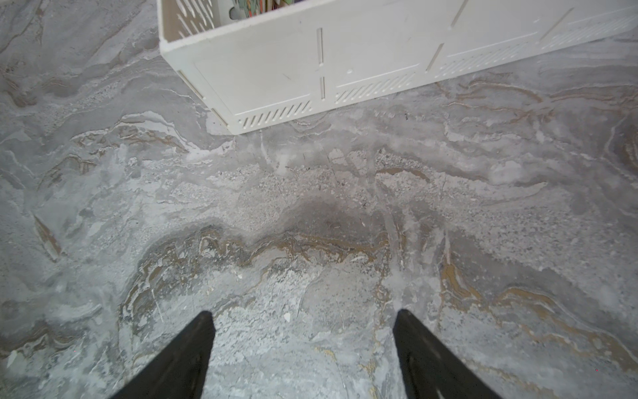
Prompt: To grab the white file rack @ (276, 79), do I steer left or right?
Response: Left.

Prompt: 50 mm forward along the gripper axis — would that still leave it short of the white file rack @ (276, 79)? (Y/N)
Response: Y.

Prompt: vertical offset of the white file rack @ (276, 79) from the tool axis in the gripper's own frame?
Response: 86 mm up.

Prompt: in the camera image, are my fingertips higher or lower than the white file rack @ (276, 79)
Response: Lower.

